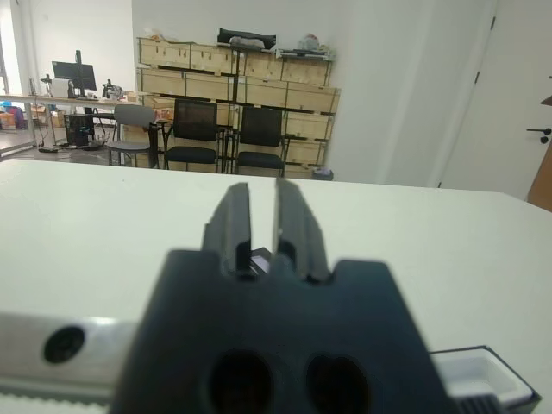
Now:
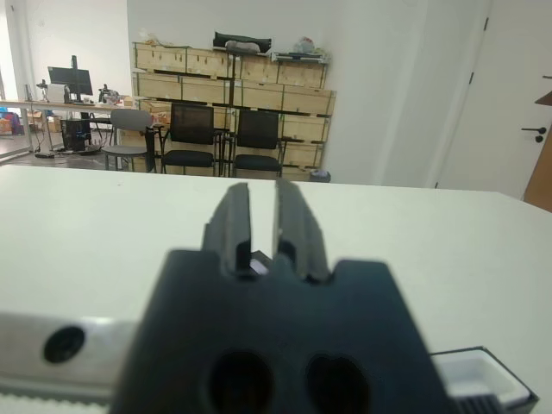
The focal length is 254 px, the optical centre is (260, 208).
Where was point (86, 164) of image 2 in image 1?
[89, 159]
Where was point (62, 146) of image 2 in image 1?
[65, 141]
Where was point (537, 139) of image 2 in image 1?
[542, 140]
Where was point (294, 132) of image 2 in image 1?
[297, 129]
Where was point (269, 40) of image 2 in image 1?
[274, 37]
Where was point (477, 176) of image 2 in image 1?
[481, 176]
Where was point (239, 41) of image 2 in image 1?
[243, 38]
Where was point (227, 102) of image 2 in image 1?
[230, 98]
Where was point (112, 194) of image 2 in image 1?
[116, 189]
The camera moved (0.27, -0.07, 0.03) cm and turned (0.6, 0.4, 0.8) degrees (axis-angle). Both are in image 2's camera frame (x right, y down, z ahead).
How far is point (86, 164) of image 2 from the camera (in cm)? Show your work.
Same point in image 1: (89, 159)
Lens distortion: small
Corrected for the turn = (89, 159) rotated by (-0.6, -0.4, -0.8) degrees = (86, 164)
Parallax in x = 86 - 86 = 0 px, too small to triangulate
Depth by eye: about 297.3 cm
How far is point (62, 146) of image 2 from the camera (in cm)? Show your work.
Same point in image 1: (65, 141)
Lens distortion: small
Corrected for the turn = (65, 141) rotated by (-0.6, -0.4, -0.8) degrees = (62, 146)
Parallax in x = 62 - 62 = 0 px, too small to triangulate
Depth by eye: about 352.9 cm
